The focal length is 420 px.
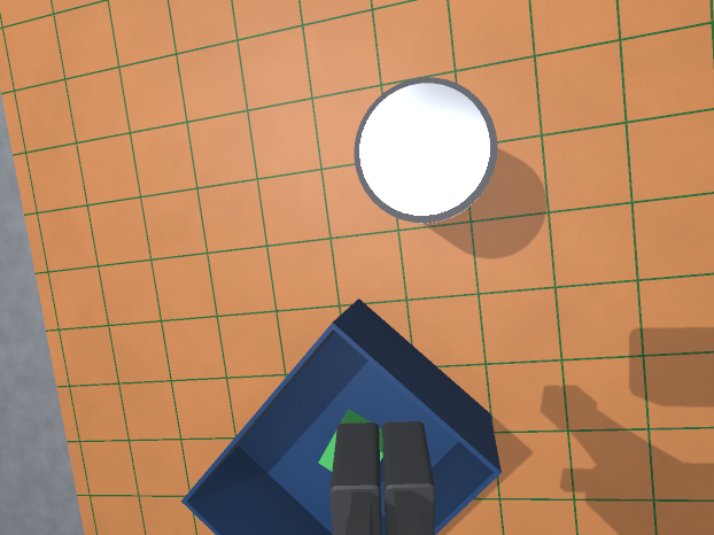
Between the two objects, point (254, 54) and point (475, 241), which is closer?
point (475, 241)

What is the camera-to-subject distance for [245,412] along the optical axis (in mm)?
380

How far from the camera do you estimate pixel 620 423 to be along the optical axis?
1.013 ft

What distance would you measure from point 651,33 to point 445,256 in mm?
205

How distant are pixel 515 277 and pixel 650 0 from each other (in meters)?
0.21

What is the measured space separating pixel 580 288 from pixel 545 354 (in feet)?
0.18

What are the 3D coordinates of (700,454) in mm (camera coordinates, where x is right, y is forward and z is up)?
(251, 299, -136)

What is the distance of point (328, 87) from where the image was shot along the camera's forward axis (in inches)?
12.85

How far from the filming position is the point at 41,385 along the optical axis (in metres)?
1.41

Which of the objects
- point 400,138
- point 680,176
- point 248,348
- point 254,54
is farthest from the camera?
point 248,348

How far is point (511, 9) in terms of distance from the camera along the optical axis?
0.952 feet

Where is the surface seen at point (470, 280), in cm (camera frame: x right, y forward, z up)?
(8.8, 32.1, -1.0)

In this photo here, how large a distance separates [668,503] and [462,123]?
0.32 meters

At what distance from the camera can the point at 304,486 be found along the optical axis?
0.37 metres

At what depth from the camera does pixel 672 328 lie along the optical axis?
0.29 m

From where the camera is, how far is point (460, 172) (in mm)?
207

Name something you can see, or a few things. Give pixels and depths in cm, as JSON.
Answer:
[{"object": "can", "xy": [426, 149], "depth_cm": 21.0}, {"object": "bin", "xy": [288, 443], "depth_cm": 37.0}]

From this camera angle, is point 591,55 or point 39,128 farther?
point 39,128
